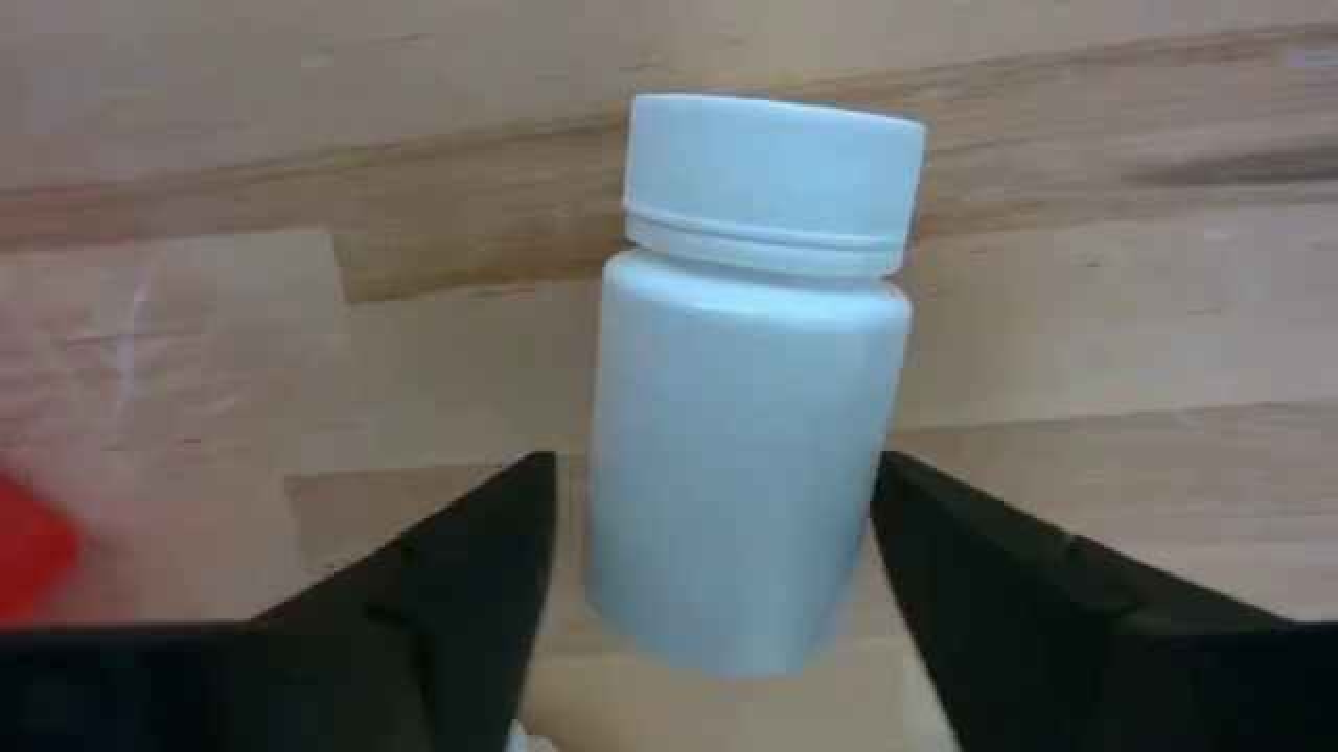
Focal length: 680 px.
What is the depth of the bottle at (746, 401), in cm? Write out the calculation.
True size: about 6.8 cm
Edges: (719, 671), (776, 103)
Size in the image = sqrt((776 - 719)^2 + (671 - 103)^2) = 571 px
Depth = focal length * true size / size in the image = 680 * 6.8 / 571 = 8.1 cm
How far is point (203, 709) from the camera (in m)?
0.036
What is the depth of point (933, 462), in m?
0.119
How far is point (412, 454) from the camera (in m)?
0.120
